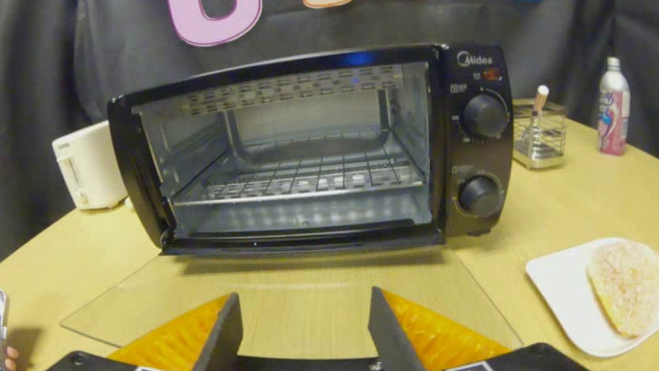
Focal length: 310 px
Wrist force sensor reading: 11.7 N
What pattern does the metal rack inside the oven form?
A wire grid
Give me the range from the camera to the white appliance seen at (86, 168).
The distance from the camera to the white appliance seen at (86, 168) is 16.8in.
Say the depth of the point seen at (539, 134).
From the look of it, the point seen at (539, 134) is 15.0in from the camera.
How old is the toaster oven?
The age of the toaster oven cannot be determined from the photo.
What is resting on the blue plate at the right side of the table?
The plate is white rather than blue, and a round, flat, pale food item rests on it.
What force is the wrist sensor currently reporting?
11.7 N
